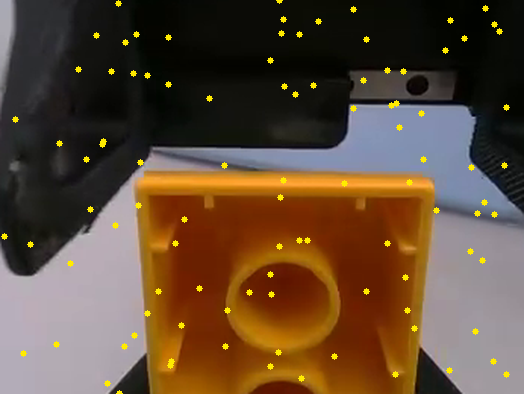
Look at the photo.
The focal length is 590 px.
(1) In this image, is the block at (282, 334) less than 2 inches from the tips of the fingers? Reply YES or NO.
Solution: YES
